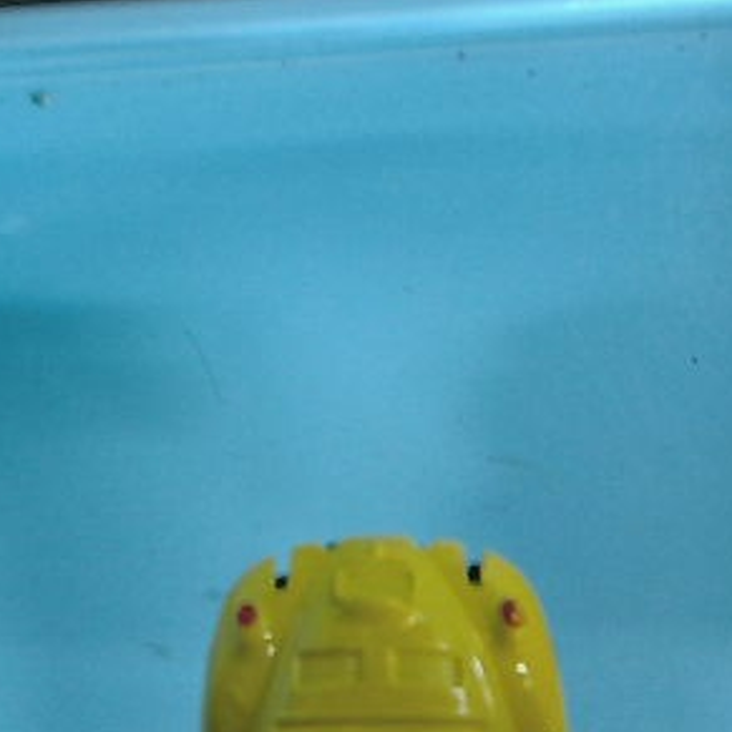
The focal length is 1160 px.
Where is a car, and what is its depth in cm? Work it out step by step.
Pixel: (388, 695)
Endpoints: (207, 696), (564, 696)
Apparent size = 564 - 207 = 357 px
True size ~ 4.2 cm
Depth = focal length * true size / apparent size = 1160 * 4.2 / 357 = 13.6 cm
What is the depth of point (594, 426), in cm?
22.3
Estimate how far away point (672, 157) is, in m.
0.213
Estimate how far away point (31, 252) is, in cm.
22.2
